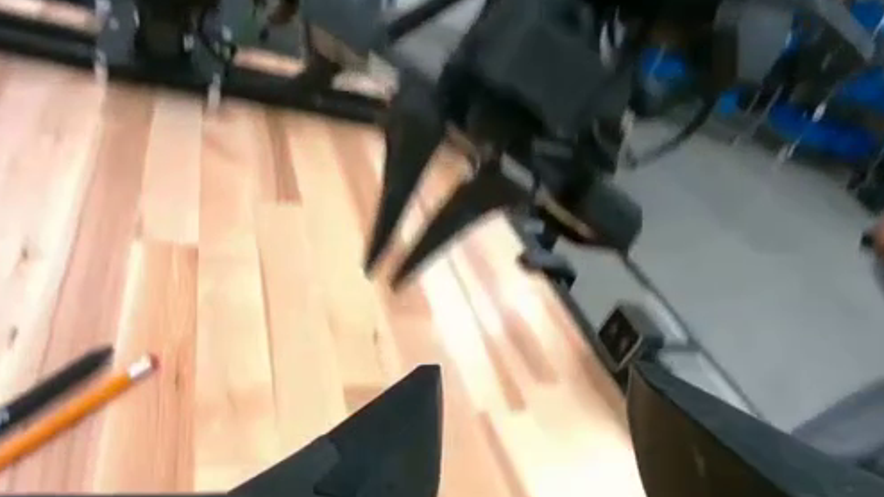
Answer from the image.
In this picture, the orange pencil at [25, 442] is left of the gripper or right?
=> Left
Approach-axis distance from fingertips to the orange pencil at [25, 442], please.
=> 0.137 m
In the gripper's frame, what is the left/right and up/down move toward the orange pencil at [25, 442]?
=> Left by 0.234 m and down by 0.108 m
